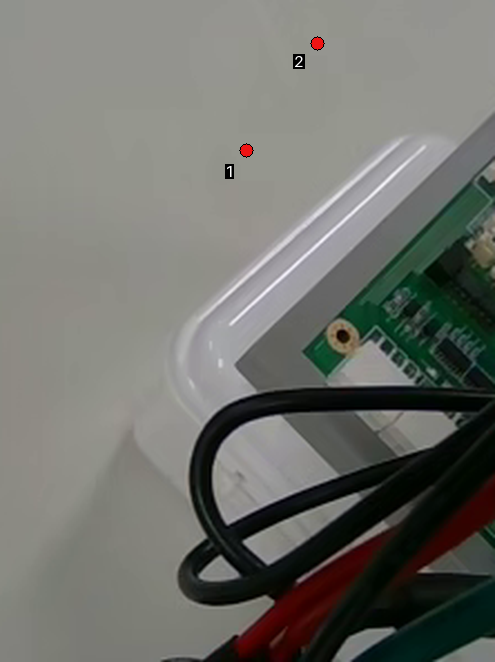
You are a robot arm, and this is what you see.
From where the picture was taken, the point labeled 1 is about 42.3 cm away.
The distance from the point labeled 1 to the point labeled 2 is 8.3 cm.
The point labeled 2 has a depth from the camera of 46.0 cm.
